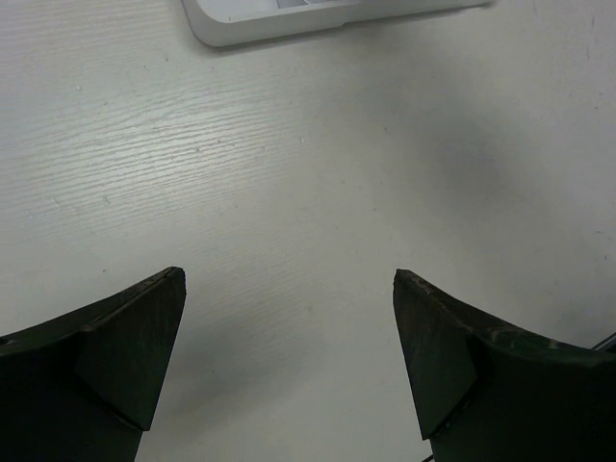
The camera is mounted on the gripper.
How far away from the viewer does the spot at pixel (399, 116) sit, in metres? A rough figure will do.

roughly 0.37 m

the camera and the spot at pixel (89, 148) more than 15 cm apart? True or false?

true

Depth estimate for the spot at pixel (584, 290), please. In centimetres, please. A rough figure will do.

roughly 48 cm

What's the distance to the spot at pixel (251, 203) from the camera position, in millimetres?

roughly 321 mm

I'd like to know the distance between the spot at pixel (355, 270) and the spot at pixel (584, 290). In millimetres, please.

roughly 342 mm

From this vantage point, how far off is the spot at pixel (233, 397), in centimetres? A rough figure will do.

roughly 32 cm

